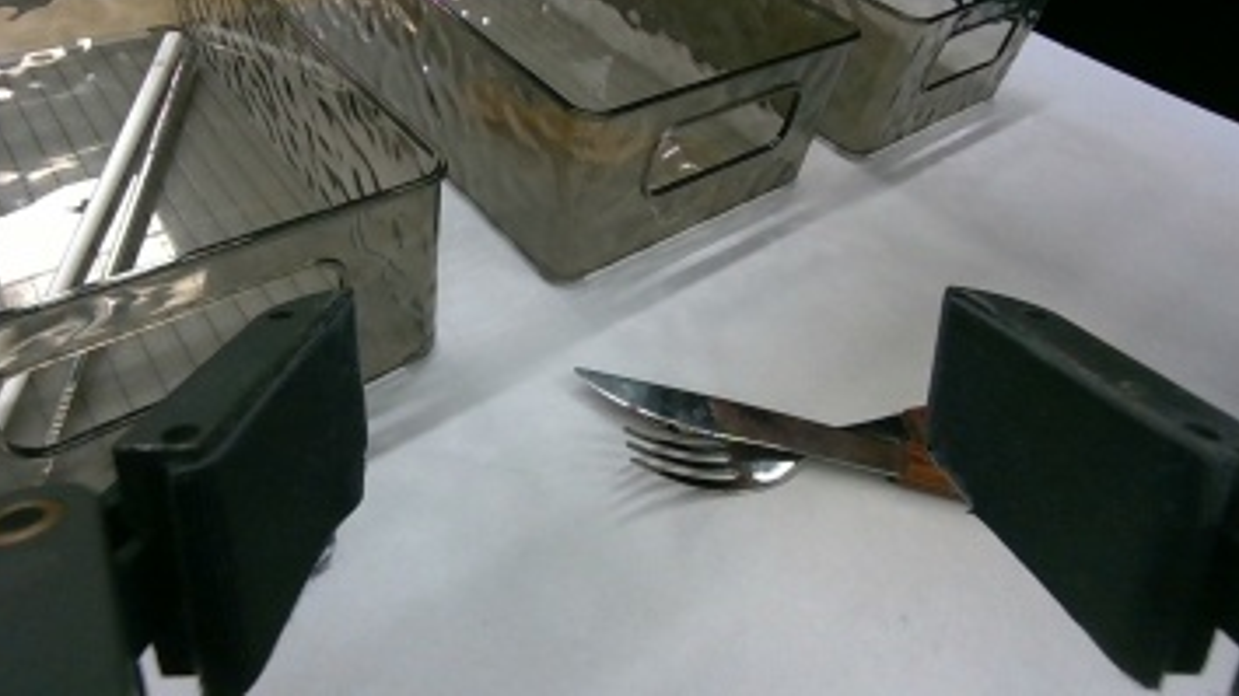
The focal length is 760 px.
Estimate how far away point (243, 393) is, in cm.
7.0
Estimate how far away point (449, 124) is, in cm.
30.6
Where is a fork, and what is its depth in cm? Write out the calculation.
Pixel: (715, 463)
Edge pixels: (628, 446), (786, 478)
Size in pixels = √((786 − 628)² + (478 − 446)²) = 161 px
True size ≈ 5.0 cm
Depth = focal length × true size / size in pixels = 760 × 5.0 / 161 = 23.6 cm
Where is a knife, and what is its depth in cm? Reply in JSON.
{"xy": [880, 445], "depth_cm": 24.5}
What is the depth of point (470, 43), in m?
0.271
